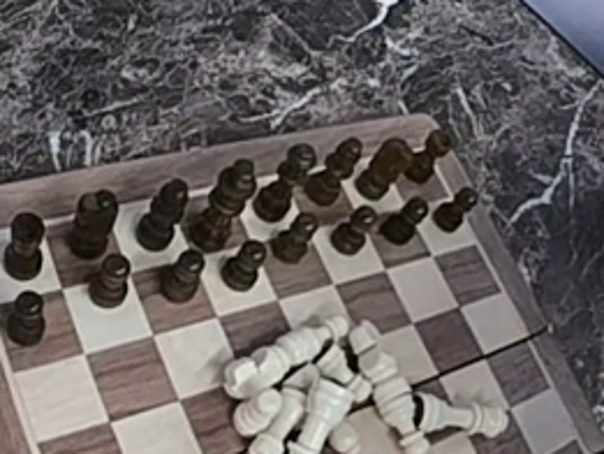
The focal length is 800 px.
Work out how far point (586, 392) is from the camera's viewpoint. Around 43.1 centimeters
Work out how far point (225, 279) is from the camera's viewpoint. Around 35.0 centimeters
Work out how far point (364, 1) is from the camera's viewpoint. Around 52.8 centimeters
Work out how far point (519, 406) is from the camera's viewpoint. Around 37.6 centimeters
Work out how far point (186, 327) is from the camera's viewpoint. Around 33.4 centimeters
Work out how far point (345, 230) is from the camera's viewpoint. Around 37.7 centimeters
